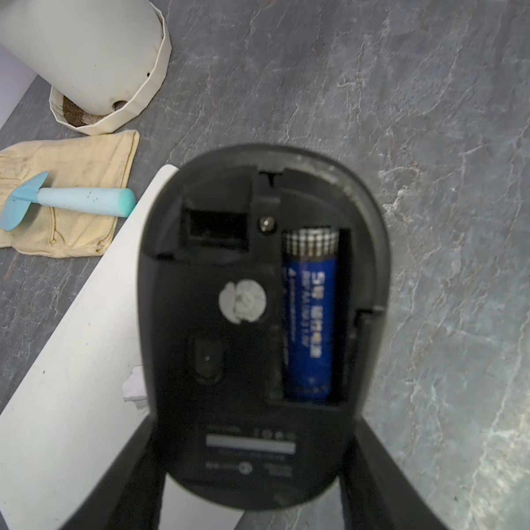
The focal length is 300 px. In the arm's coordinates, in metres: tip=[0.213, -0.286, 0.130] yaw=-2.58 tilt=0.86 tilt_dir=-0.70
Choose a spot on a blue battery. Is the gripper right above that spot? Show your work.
Blue battery: pixel (309, 262)
Going straight down, the gripper lands at: (244, 429)
Gap right in the image ≈ 0.029 m
Gap up in the image ≈ 0.036 m
Image right, in the arm's axes = (cos(yaw), sin(yaw)) = (cos(-2.58), sin(-2.58)) = (-0.846, -0.533)
Image up, in the arm's axes = (-sin(yaw), cos(yaw)) = (0.533, -0.846)
Move = gap right × image right + gap up × image up = 0.029 × (-0.846, -0.533) + 0.036 × (0.533, -0.846) = (-0.005, -0.046) m
New position = tip + move = (0.213, -0.286) + (-0.005, -0.046) = (0.208, -0.332) m
Distance to move = √((-0.005)² + (-0.046)²) = 0.046 m
Lined up (within 0.02 m)? 0.046 ≥ 0.02, so no
